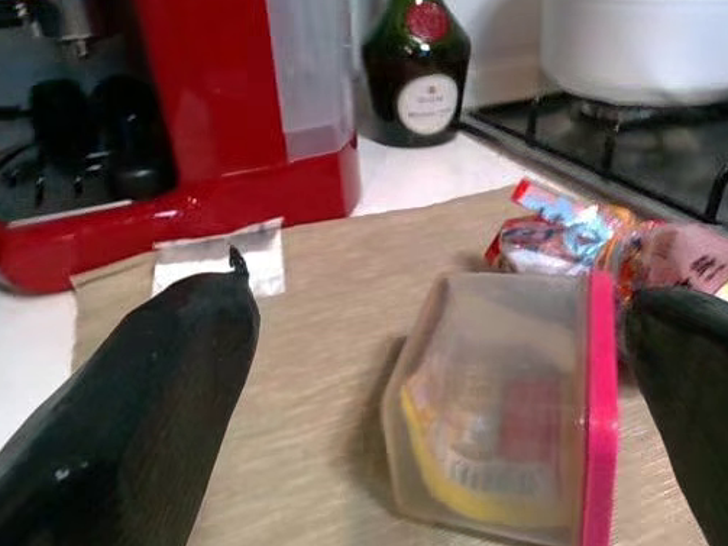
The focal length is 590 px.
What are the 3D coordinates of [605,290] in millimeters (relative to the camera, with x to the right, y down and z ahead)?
(85, 6, 202)

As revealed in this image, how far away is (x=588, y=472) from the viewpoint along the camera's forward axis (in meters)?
0.156

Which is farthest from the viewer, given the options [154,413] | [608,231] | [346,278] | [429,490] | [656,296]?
[346,278]

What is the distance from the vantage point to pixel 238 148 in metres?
0.357

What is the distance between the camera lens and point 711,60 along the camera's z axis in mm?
433

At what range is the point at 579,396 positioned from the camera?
0.164 meters

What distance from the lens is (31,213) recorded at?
13.95 inches

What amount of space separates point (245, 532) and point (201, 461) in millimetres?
131

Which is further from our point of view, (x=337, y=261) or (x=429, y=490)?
(x=337, y=261)

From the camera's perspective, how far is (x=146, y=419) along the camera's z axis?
63 millimetres

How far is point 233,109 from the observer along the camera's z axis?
34.6 centimetres

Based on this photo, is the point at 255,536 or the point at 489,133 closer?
the point at 255,536

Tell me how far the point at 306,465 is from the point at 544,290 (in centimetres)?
10.9

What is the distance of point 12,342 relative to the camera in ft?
0.996

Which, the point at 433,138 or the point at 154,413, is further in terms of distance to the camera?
the point at 433,138

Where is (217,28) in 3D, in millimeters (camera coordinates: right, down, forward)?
(-82, -136, 322)

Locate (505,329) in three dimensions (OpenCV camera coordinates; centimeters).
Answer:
(4.8, 1.9, 19.9)

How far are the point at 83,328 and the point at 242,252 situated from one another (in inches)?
3.77

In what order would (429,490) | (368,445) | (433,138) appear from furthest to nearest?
1. (433,138)
2. (368,445)
3. (429,490)

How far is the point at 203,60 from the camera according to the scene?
0.328 metres

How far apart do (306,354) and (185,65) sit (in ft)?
0.578

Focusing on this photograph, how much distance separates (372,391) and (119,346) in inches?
7.62

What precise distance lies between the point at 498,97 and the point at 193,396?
0.633 metres
